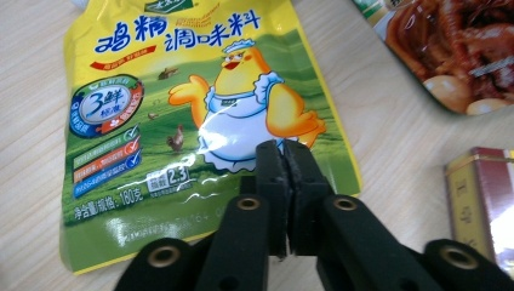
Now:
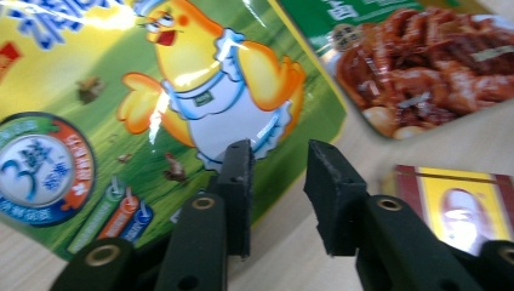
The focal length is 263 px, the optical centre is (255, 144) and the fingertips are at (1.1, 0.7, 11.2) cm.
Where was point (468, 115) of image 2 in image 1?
out of view
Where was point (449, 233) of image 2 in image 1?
out of view
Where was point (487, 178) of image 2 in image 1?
out of view
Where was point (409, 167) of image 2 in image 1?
[495, 151]
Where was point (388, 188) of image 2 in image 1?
[459, 176]
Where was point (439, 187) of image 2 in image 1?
out of view
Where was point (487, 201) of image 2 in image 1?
out of view
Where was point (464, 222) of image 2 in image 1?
out of view
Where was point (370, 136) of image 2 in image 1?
[431, 112]
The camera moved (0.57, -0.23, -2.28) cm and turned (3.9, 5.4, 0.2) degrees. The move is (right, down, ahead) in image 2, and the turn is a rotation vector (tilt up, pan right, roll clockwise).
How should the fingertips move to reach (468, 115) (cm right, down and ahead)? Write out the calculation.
Match in image 1: out of view, so can't triangulate
Depth by eye ≈ 17.8 cm
Right of the camera ≈ 14.6 cm
Down from the camera ≈ -2.0 cm
From the fingertips = (right, down, depth) − fingertips = (14.6, -2.0, 17.8) − (1.1, 0.7, 11.2) = (13.5, -2.7, 6.6) cm
Between the fingers? no
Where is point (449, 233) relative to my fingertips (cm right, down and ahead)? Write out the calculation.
Match in image 1: out of view, so can't triangulate
Depth by eye ≈ 11.9 cm
Right of the camera = (x − centre x) × depth / focal length = (449 − 255) × 11.9 / 263 = 8.8 cm
Down from the camera = (y − centre y) × depth / focal length = (233 − 144) × 11.9 / 263 = 4.0 cm
From the fingertips = (right, down, depth) − fingertips = (8.8, 4.0, 11.9) − (1.1, 0.7, 11.2) = (7.7, 3.3, 0.7) cm
Between the fingers? no
